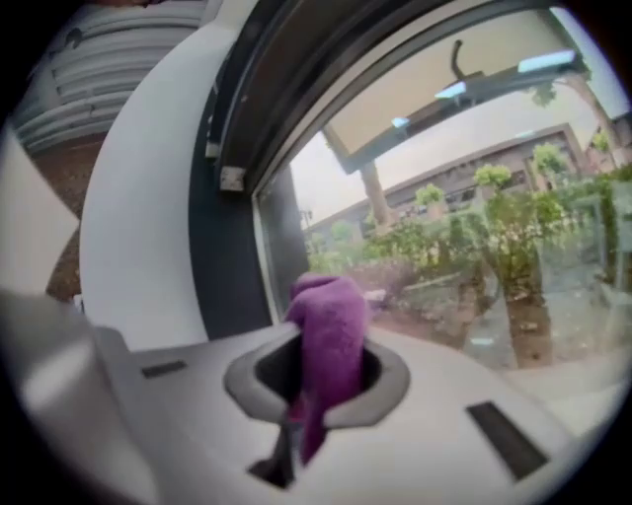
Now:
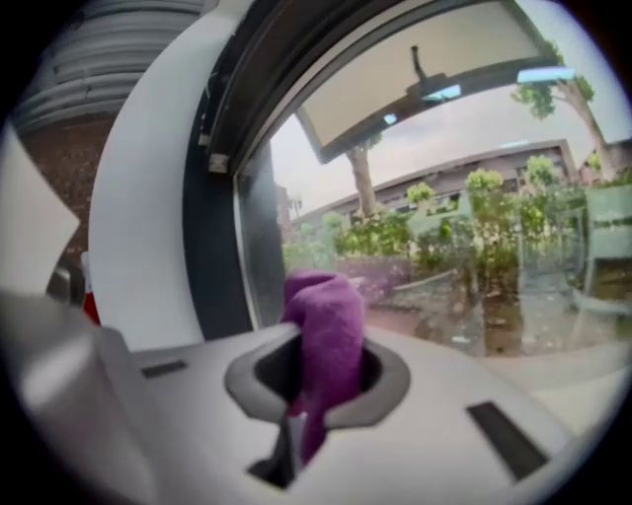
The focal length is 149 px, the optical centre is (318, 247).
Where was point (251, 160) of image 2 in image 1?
[276, 174]
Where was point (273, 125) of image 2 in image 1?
[313, 124]
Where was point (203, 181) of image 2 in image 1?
[214, 204]
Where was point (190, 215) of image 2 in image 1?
[200, 249]
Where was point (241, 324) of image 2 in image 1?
hidden
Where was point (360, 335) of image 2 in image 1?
on the gripper
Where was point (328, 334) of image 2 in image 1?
on the gripper
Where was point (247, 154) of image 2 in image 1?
[272, 166]
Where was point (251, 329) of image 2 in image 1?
hidden
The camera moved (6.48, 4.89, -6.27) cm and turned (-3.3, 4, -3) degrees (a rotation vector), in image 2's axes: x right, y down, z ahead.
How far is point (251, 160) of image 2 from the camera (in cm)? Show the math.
Same point in image 1: (276, 174)
Lens distortion: too large to triangulate
Estimated depth ≈ 26.6 cm
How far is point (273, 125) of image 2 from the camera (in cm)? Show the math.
Same point in image 1: (313, 124)
Lens distortion: too large to triangulate
Estimated depth ≈ 19.3 cm
